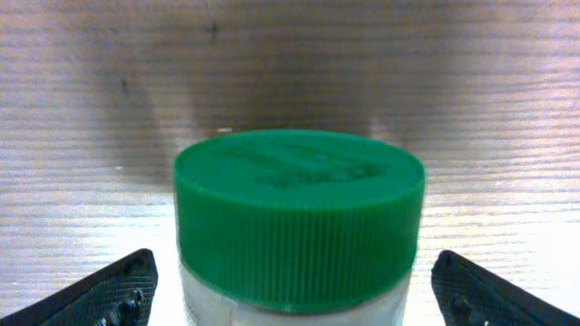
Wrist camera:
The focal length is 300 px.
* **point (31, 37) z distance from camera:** 0.097 m
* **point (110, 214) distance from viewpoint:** 0.118 m
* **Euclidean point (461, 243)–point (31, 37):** 0.184 m
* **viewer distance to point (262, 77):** 0.105 m
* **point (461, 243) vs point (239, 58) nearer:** Point (239, 58)
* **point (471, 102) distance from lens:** 0.112 m
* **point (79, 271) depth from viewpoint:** 0.126 m
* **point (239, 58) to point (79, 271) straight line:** 0.113 m
